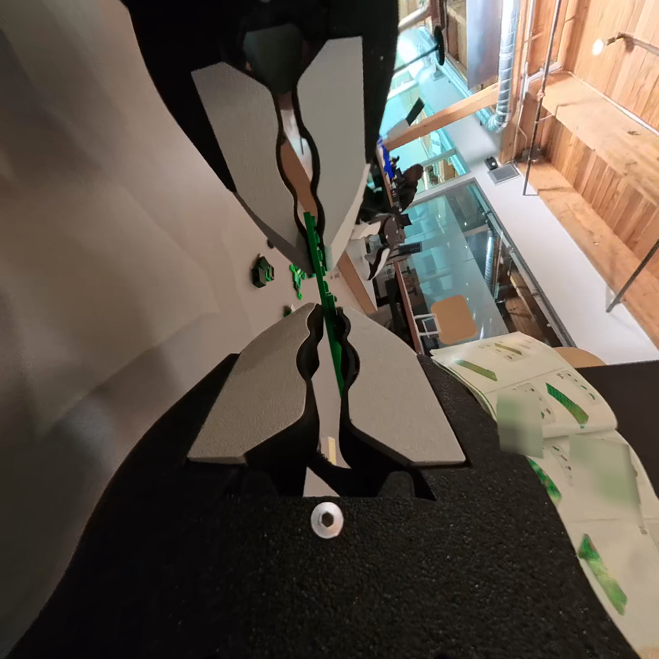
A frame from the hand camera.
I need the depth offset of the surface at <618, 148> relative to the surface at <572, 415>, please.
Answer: 2.53 m
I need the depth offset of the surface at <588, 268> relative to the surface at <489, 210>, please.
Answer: -1.18 m
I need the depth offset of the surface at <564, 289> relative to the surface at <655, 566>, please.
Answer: 3.37 m
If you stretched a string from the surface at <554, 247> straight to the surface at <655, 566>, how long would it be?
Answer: 4.89 m
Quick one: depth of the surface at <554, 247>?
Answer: 3.97 m
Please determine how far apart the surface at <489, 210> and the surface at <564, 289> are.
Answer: 1.98 m
